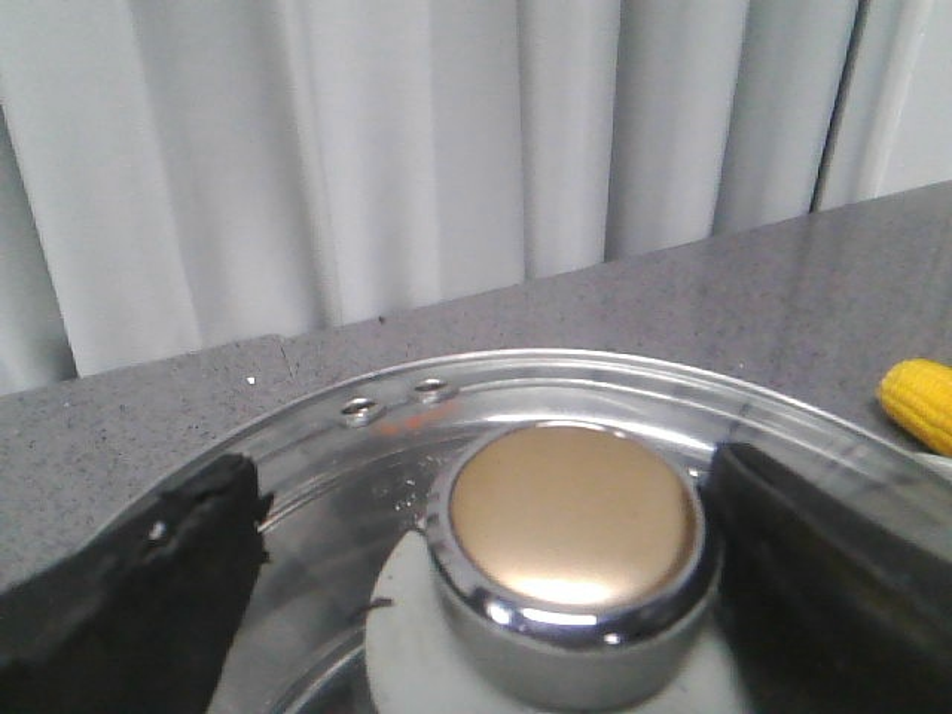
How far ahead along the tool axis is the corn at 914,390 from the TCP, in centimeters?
26.4 cm.

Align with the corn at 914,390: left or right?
Right.

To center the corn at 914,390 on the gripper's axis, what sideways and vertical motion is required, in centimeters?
Right 24.1 cm, down 10.1 cm.

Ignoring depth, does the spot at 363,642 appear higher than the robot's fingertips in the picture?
No.

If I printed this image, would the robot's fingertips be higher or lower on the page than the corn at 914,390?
Lower.

